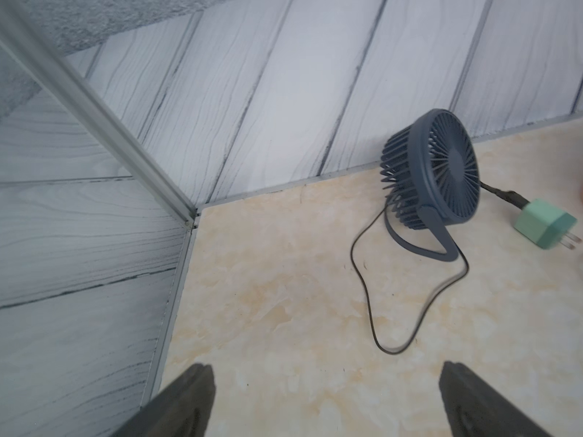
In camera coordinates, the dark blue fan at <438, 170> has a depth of 0.251 m.
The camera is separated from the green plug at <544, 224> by 0.244 m.
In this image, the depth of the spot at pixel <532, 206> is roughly 0.261 m.
